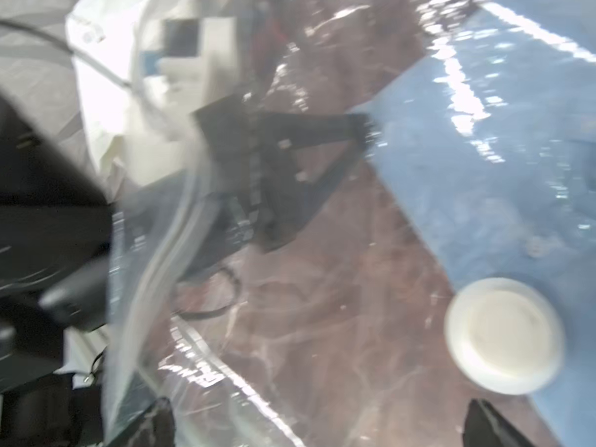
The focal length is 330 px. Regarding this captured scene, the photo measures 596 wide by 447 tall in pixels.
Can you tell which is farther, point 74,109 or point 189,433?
point 74,109

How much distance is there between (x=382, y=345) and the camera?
0.262 meters

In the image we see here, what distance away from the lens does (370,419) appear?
10.17 inches

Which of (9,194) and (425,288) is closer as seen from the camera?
(9,194)

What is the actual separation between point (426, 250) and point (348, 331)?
93mm

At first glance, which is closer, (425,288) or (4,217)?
(4,217)

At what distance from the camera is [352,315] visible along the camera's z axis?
0.282m

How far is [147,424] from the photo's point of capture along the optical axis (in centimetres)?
8.4

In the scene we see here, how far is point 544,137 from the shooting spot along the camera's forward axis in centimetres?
19.5

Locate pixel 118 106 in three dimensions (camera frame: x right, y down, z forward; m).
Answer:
(-0.225, -0.137, 0.436)

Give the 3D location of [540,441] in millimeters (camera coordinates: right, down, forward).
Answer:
(146, 122, 190)

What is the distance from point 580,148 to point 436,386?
172mm

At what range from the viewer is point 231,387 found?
1.181 ft

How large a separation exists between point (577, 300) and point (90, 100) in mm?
552

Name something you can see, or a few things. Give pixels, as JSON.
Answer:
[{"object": "white valve cap", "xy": [505, 335]}]

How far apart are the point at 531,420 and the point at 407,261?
120 mm

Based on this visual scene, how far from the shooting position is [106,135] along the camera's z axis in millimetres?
451

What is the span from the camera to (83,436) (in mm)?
377
